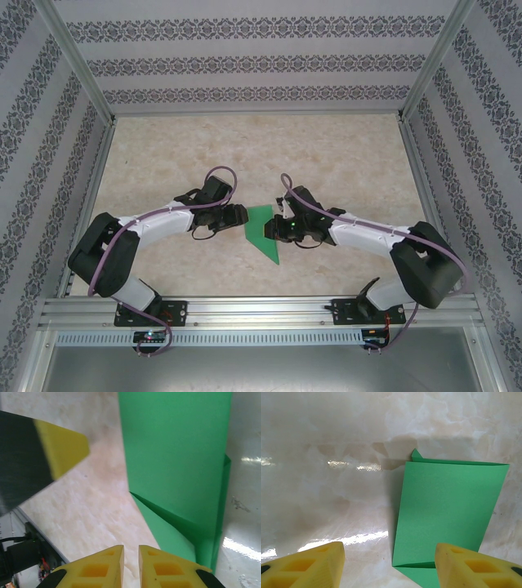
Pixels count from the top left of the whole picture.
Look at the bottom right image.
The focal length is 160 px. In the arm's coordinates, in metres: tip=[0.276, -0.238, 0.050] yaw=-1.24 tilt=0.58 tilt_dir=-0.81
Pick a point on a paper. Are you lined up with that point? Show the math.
Paper: pixel (449, 510)
Where the gripper would land: (365, 525)
Error right in the picture: about 0.078 m
Error up in the picture: about 0.004 m
Picture right, in the arm's axes = (cos(yaw), sin(yaw)) = (cos(-1.24), sin(-1.24)) = (0.325, -0.946)
Picture up, in the arm's axes = (-sin(yaw), cos(yaw)) = (0.946, 0.325)
Move = error right * picture right + error up * picture up = 0.078 * (0.325, -0.946) + 0.004 * (0.946, 0.325) = (0.029, -0.072) m
New position = tip + move = (0.276, -0.238) + (0.029, -0.072) = (0.305, -0.310) m
Distance to move = sqrt(0.029^2 + (-0.072)^2) = 0.078 m
Lined up (within 0.02 m)? 0.078 >= 0.02, so no
